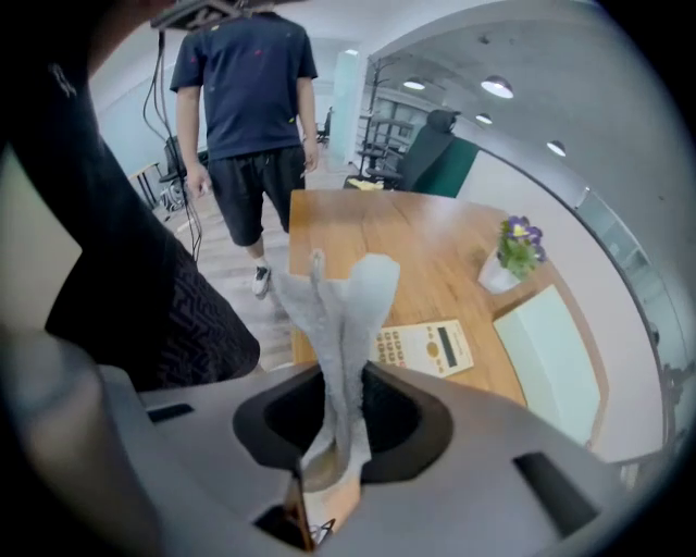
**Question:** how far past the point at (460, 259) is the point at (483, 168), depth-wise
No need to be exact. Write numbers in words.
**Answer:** forty centimetres

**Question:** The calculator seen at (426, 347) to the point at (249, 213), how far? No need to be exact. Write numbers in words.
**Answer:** eighty-four centimetres

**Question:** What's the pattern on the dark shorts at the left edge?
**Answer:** Maze-like geometric lines

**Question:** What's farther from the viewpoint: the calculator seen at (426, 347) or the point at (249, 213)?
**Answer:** the point at (249, 213)

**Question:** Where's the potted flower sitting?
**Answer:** It's on the wooden desk, next to the pale green flat item.

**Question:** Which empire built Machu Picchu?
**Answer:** The Inca Empire built it in the 15th century.

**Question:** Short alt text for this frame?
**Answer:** Fisheye gripper view of an office desk

